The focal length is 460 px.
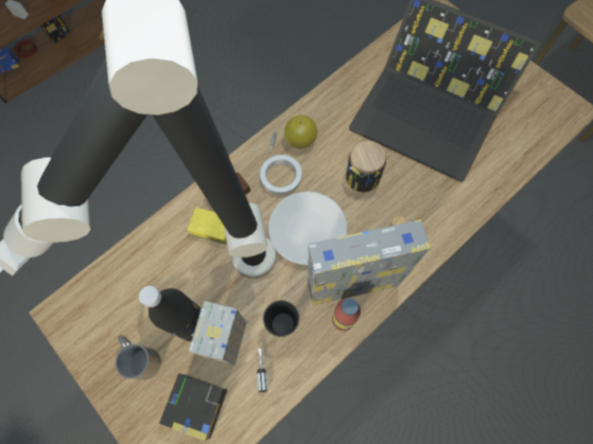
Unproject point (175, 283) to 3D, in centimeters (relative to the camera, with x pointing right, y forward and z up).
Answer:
(-27.4, 103.0, -14.0)

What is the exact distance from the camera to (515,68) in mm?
1080

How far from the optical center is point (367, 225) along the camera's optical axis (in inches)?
42.19

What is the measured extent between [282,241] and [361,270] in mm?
293

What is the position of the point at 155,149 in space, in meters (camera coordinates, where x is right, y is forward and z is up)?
(-0.679, 2.196, 0.347)

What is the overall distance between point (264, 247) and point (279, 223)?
20.7cm

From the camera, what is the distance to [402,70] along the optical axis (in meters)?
1.197

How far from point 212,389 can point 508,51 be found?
98.5 cm

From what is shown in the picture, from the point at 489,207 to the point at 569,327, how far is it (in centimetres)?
111.3

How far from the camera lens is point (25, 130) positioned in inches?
88.55

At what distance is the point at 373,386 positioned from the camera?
179.4 centimetres

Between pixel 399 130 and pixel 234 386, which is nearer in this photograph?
pixel 234 386

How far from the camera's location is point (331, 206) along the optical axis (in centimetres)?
107.0

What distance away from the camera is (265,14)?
2.482 m

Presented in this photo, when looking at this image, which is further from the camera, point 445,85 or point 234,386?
point 445,85

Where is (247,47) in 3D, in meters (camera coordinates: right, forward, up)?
(-0.256, 2.406, 0.913)

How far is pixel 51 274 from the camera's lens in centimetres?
198.0

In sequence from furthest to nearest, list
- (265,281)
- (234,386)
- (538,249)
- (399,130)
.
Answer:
(538,249) → (399,130) → (265,281) → (234,386)

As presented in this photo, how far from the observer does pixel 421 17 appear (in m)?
1.109

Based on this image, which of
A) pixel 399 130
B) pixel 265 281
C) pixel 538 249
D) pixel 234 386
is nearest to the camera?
pixel 234 386

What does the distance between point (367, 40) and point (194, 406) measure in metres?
2.081

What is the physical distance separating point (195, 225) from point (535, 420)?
60.03 inches

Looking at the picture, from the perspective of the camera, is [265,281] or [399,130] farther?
[399,130]
